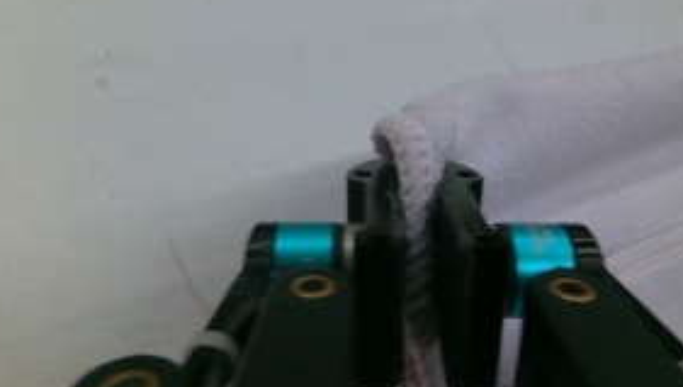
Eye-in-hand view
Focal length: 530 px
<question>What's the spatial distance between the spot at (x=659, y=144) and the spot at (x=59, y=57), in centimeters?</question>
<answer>Somewhere around 20.1 cm.</answer>
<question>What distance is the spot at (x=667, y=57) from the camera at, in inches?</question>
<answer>Maybe 7.2 in.</answer>
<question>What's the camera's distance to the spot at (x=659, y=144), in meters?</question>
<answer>Close to 0.182 m.</answer>
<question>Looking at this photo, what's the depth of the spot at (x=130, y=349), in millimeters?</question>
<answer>About 123 mm from the camera.</answer>
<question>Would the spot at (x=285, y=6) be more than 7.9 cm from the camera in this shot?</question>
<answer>Yes</answer>
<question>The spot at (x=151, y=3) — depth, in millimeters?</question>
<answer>About 183 mm from the camera.</answer>
